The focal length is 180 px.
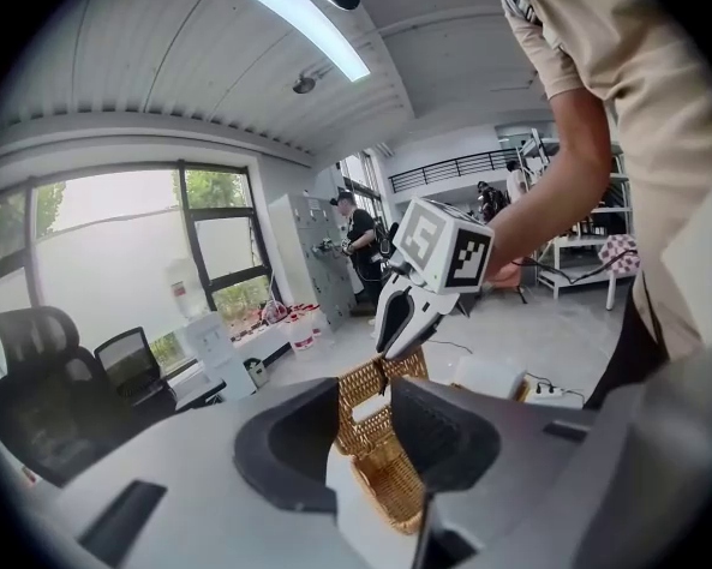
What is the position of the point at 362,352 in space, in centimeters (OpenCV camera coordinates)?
(6.2, 73.3, 186.7)

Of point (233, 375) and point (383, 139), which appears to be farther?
point (383, 139)

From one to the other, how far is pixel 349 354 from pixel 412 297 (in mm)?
1824

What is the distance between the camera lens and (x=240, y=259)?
7.077 feet

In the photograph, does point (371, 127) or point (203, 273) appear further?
point (371, 127)

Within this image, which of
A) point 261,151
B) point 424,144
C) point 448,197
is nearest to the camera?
point 261,151

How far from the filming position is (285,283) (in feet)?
7.970

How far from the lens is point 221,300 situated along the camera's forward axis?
6.146 ft

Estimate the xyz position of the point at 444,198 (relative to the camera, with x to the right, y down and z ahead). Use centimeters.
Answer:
(380.8, -373.9, 687.5)

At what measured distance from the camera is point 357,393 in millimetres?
208

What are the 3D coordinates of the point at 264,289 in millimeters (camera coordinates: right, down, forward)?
(-1301, 74, 2425)

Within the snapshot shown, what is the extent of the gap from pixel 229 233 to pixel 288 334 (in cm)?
151.0

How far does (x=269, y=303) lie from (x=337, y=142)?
2.785m

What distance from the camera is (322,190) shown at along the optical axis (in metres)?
3.221

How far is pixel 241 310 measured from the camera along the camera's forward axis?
210.6 centimetres

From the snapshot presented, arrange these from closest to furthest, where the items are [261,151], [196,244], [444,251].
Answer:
[444,251] → [196,244] → [261,151]

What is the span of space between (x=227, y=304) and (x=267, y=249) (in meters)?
0.926

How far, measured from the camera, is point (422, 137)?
577.9cm

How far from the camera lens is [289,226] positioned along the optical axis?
2103 millimetres

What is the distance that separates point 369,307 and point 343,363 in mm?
1214

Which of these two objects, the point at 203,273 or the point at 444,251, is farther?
the point at 203,273

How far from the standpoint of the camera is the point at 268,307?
2.182 metres

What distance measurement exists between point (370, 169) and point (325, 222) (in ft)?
16.620
